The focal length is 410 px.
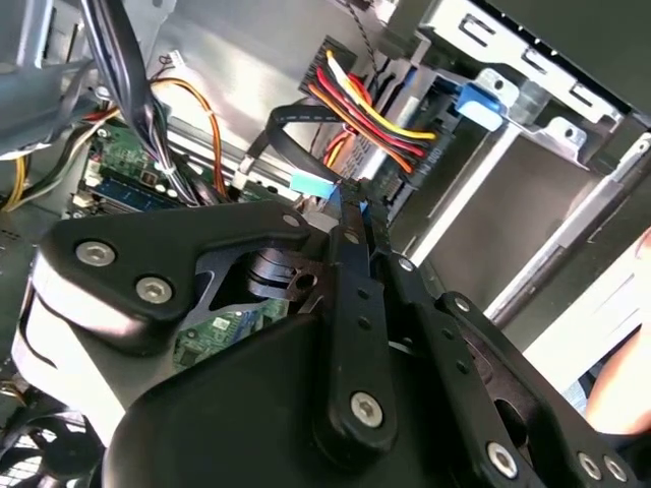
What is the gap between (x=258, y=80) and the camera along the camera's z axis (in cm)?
28.7

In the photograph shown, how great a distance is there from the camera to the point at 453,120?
0.155 meters

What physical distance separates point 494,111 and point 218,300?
0.385 feet

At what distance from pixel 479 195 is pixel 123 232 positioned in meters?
0.236

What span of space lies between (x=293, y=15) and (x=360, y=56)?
0.052 m

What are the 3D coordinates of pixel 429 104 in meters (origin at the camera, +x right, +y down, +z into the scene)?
(0.044, -0.057, 0.165)

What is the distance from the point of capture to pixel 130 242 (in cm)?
7.7

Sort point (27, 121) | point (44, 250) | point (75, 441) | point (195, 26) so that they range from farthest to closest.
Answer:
1. point (75, 441)
2. point (195, 26)
3. point (27, 121)
4. point (44, 250)

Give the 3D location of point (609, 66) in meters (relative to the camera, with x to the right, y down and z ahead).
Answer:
(0.092, -0.057, 0.128)

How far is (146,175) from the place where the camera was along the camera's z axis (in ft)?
0.960

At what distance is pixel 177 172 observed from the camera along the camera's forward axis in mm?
234

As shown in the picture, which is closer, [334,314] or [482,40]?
[334,314]

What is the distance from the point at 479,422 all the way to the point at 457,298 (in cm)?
5.2

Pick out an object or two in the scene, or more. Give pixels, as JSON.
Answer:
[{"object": "flat black disk wire", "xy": [289, 117]}]

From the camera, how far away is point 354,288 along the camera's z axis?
0.092 m

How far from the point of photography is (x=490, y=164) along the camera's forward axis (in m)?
0.162

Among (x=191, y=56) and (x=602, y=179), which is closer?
(x=602, y=179)

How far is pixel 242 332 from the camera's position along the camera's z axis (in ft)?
1.169
